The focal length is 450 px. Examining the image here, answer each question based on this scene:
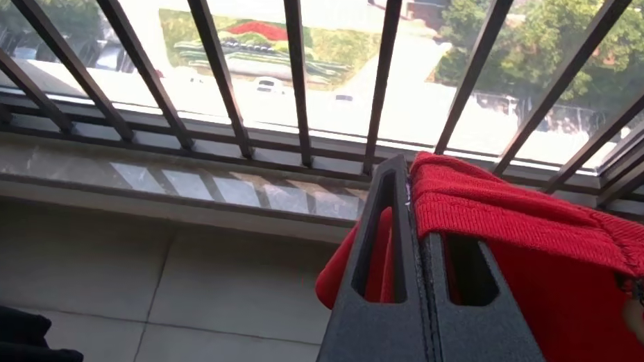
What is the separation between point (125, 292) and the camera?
3.967 ft

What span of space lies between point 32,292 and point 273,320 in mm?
595

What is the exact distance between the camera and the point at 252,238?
1.254 m

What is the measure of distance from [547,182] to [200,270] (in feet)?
2.958

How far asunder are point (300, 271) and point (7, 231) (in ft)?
2.447

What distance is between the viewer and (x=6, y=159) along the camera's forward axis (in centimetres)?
101.8

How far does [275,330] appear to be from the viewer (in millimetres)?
1178

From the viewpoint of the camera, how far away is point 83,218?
1256 millimetres

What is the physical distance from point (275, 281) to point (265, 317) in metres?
0.093

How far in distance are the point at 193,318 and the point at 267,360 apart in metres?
0.218

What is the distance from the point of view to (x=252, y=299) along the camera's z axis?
3.952 feet

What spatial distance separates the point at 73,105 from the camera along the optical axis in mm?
1012

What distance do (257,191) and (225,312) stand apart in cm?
37.2

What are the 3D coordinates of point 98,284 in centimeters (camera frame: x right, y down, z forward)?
(-56.5, 26.5, 121.0)

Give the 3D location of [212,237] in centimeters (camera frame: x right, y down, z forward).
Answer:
(-29.2, 15.4, 126.1)

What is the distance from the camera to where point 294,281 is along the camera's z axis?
1.219 meters

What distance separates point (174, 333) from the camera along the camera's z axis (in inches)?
46.20

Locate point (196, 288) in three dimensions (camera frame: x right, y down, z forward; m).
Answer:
(-0.322, 0.280, 1.214)
